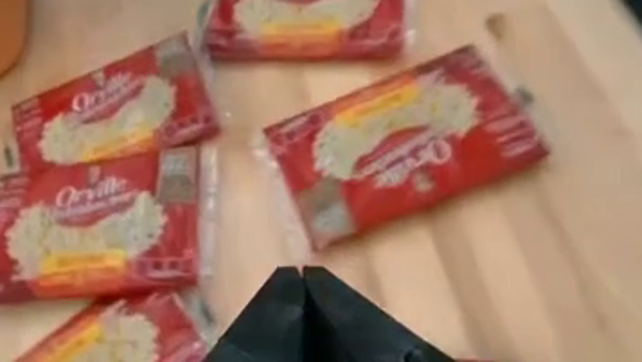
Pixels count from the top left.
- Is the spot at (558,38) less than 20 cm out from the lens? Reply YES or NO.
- NO
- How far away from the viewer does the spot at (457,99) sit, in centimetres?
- ~40.4 cm
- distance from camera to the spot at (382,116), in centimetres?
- ~40.7 cm
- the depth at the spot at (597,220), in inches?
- ~14.3 in
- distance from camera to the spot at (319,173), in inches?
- ~15.5 in
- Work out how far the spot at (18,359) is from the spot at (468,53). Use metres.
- ~0.370 m
